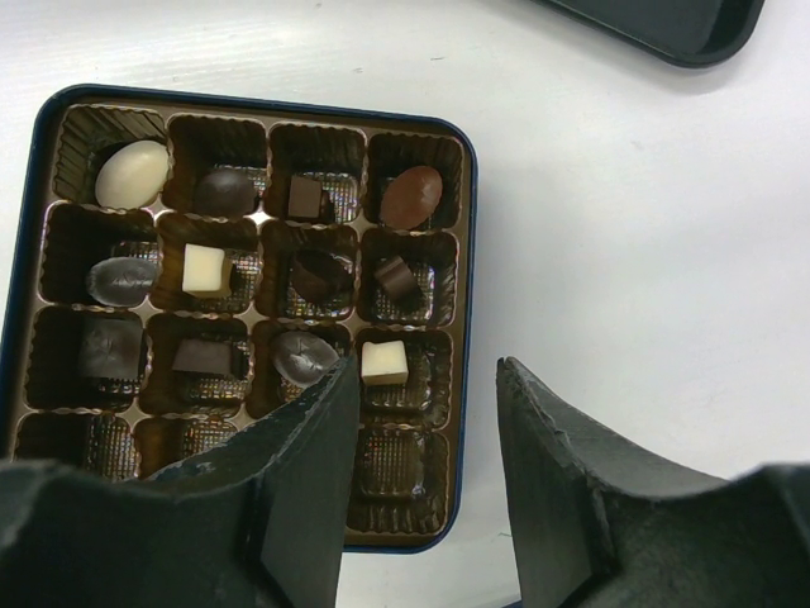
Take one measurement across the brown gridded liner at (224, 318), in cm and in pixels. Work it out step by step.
Actual size ≈ 17.6 cm
Edge pixels: (28, 303), (464, 338)
Apparent size = √((464 − 28)² + (338 − 303)²) = 437 px
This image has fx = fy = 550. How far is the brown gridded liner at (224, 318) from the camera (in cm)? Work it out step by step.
Distance = focal length × actual size / apparent size = 550 × 17.6 / 437 = 22.2 cm
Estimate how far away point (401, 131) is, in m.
0.239
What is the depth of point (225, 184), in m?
0.258
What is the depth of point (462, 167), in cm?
24.1
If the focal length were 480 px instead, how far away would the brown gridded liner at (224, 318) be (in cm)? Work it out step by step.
Distance = focal length × actual size / apparent size = 480 × 17.6 / 437 = 19.3 cm
